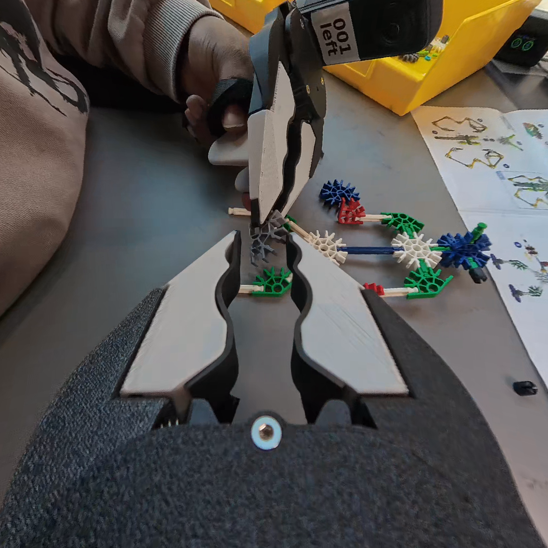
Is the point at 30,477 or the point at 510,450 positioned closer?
the point at 30,477

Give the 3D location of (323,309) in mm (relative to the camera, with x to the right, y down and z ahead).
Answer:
(16, 11, 88)

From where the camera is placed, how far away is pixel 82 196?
0.726ft

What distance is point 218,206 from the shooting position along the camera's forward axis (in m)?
0.236

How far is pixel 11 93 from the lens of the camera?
150 mm

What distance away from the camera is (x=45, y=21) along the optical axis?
23.9cm

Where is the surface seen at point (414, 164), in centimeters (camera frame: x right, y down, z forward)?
(15.7, -12.5, 29.7)

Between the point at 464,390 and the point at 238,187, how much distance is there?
0.183 m

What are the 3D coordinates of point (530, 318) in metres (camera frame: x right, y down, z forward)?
(0.207, 0.034, 0.222)

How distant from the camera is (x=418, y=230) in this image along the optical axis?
23.3 cm

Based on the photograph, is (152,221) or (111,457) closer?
(111,457)

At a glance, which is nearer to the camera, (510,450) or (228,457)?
(228,457)

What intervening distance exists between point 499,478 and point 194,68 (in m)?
0.287

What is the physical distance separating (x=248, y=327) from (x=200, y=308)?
10.5 centimetres

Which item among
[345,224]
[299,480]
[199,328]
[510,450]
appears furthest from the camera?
[345,224]

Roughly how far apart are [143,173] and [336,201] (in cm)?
18.5

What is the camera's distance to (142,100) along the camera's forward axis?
276 millimetres

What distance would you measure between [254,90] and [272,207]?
0.073m

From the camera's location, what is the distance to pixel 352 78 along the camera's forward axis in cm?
34.4

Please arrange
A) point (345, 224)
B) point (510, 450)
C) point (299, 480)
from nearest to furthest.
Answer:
point (299, 480) → point (510, 450) → point (345, 224)

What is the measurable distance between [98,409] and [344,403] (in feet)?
0.183

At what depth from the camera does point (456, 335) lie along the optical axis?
0.206 metres

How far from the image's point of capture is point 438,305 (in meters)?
0.216
